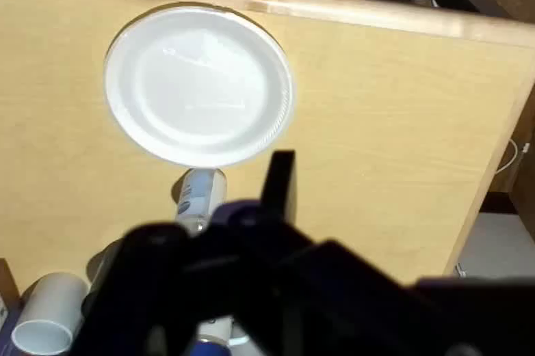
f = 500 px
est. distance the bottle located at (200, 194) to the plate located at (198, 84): 5.4 inches
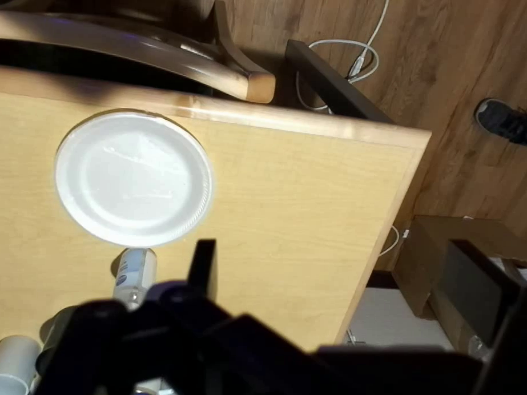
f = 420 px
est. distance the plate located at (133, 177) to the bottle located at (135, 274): 5.6 inches
